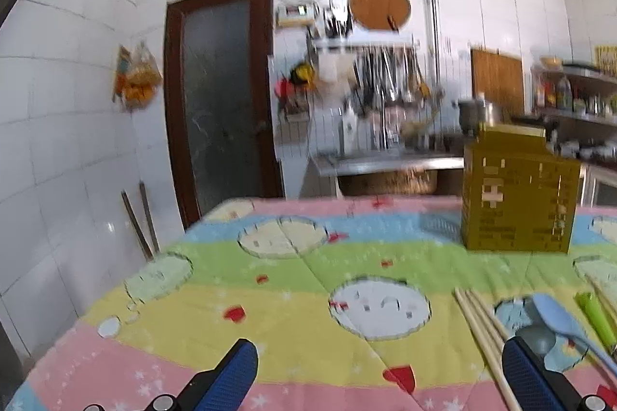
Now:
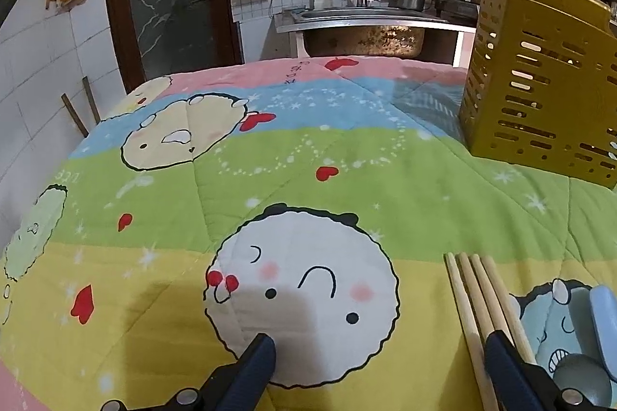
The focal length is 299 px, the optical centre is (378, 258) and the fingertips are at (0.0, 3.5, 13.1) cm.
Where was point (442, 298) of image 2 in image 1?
[452, 307]
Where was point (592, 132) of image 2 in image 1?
[538, 221]
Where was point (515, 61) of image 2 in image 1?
[482, 191]
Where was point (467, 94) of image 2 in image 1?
[462, 216]
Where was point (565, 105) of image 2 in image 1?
[517, 209]
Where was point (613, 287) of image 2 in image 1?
[556, 297]
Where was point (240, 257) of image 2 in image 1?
[346, 296]
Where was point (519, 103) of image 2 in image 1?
[489, 215]
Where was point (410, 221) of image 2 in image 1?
[433, 280]
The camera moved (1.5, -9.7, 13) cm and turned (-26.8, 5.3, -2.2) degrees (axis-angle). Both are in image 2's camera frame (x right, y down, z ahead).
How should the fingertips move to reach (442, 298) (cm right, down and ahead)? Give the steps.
In image 1: (452, 307)
Lens distortion: small
With the camera's turn undone = (452, 307) rotated by (26.8, -5.3, 2.2) degrees = (425, 166)
Parallax in y = 166 − 298 = -132 px
Pixels from centre = 166 − 258 = -92 px
Depth = (focal length × move down − pixels from centre × move ahead) / parallax = (299 × (-9.7) − (-92) × 13) / (-132) = (-2900.3 − (-1196)) / (-132) = -1704.3 / (-132) = 12.9 cm
Right of the camera ≈ 2.9 cm
Down from the camera ≈ 1.8 cm
Offset = (right, down, depth) − fingertips = (2.9, 1.8, 12.9) − (0.0, 3.5, 13.1) = (2.9, -1.7, -0.2) cm
If I closed now, would that point be between the fingertips? maybe
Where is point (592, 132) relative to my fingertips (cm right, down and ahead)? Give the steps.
In image 1: (538, 221)
Lens distortion: too large to triangulate
Depth by eye ≈ 17.3 cm
Right of the camera ≈ 16.8 cm
Down from the camera ≈ -9.9 cm
Offset = (right, down, depth) − fingertips = (16.8, -9.9, 17.3) − (0.0, 3.5, 13.1) = (16.8, -13.4, 4.2) cm
If I closed now, would that point be between the fingertips? no
